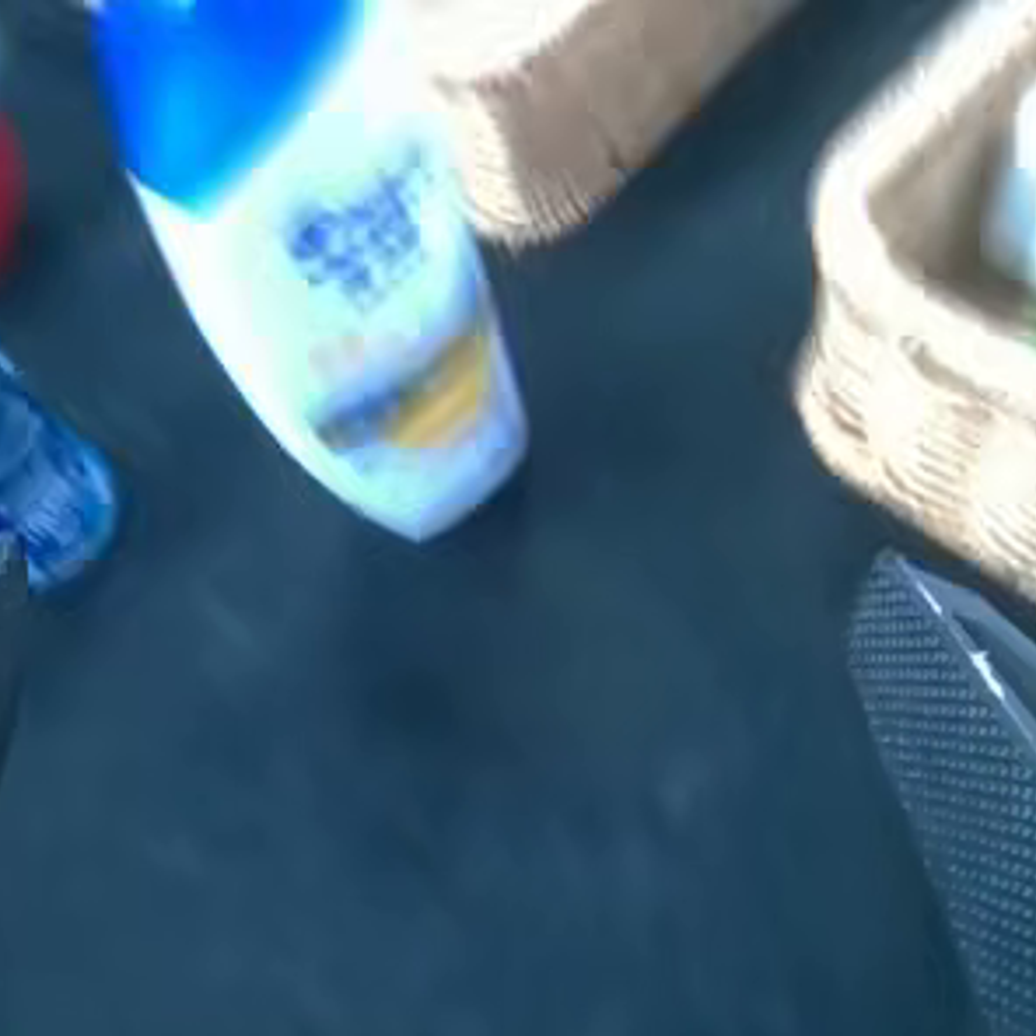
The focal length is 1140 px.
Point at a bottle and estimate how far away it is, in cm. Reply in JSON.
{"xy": [274, 124], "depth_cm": 18.5}
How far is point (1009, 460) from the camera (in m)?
0.223
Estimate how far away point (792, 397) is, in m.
0.287
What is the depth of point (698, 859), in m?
0.254
